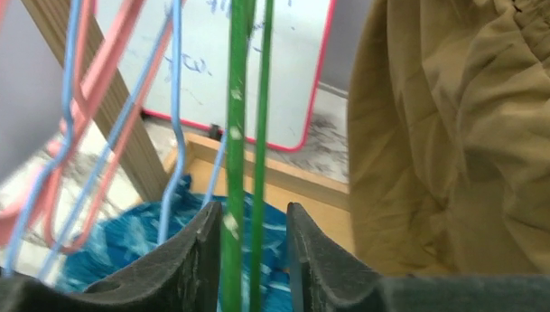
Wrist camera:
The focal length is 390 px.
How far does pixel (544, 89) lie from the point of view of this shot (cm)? 17.8 cm
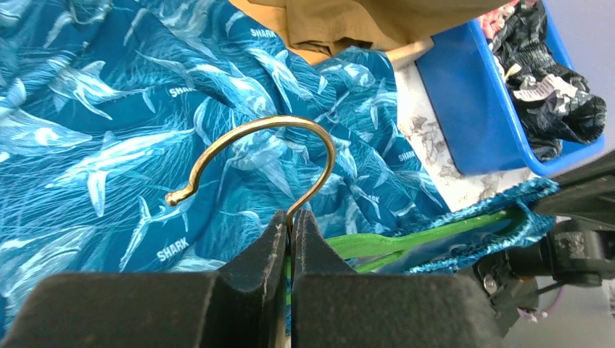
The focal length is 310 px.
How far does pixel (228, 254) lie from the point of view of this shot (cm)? 28.8 cm
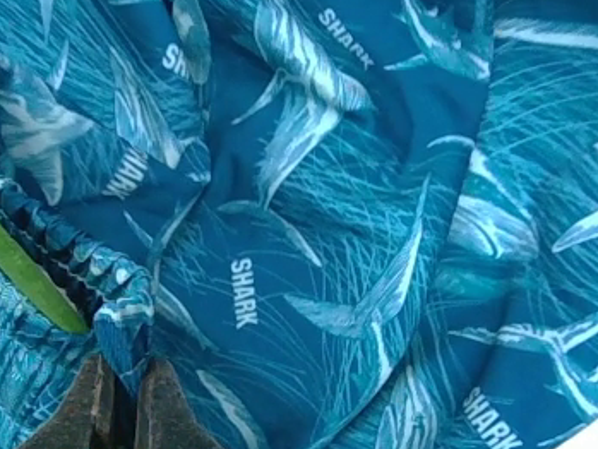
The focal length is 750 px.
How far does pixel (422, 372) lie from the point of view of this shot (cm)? 25.9 cm
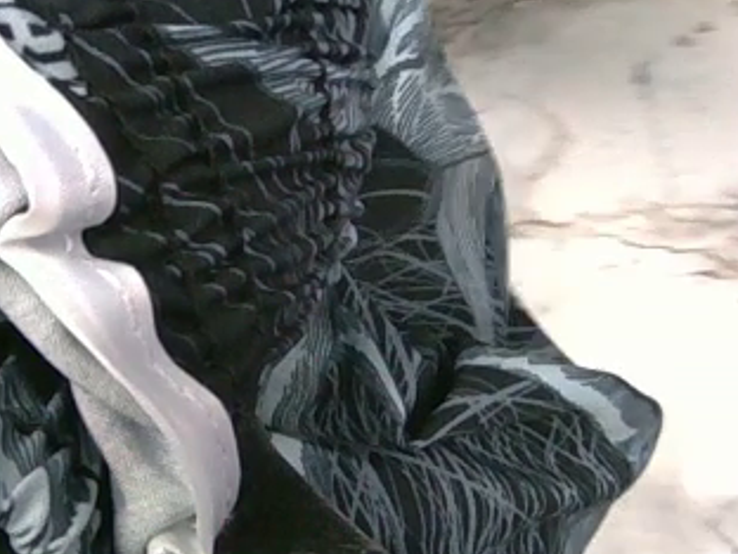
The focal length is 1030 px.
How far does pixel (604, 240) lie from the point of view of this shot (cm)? 31.5 cm
